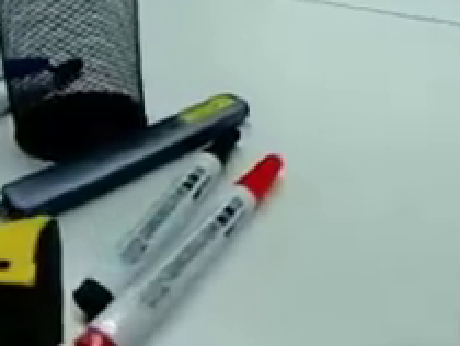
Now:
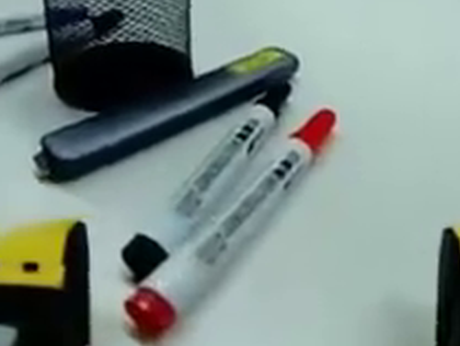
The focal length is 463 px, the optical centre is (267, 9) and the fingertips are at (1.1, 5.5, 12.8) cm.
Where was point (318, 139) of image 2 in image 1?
[264, 184]
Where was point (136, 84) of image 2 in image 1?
[92, 133]
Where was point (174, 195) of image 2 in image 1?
[120, 243]
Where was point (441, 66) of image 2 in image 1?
[396, 104]
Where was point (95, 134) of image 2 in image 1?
[51, 184]
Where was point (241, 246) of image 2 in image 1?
[184, 290]
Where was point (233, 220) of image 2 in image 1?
[175, 265]
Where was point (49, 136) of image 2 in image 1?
[8, 186]
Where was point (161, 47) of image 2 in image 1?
[118, 95]
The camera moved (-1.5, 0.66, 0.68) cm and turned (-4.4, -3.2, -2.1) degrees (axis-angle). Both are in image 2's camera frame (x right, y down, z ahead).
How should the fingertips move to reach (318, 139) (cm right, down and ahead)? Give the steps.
Same point in image 1: (264, 184)
Lens distortion: too large to triangulate
Depth by eye ≈ 19.0 cm
Right of the camera ≈ 2.2 cm
Down from the camera ≈ 5.5 cm
Offset = (right, down, depth) − fingertips = (2.2, 5.5, 19.0) − (1.1, 5.5, 12.8) = (1.1, 0.0, 6.2) cm
Between the fingers? no
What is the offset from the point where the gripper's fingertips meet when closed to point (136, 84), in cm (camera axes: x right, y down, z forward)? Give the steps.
Same point in image 1: (92, 133)
Lens distortion: too large to triangulate
Depth by eye ≈ 21.8 cm
Right of the camera ≈ -6.4 cm
Down from the camera ≈ 3.7 cm
Offset = (right, down, depth) − fingertips = (-6.4, 3.7, 21.8) − (1.1, 5.5, 12.8) = (-7.5, -1.8, 9.0) cm
Between the fingers? no
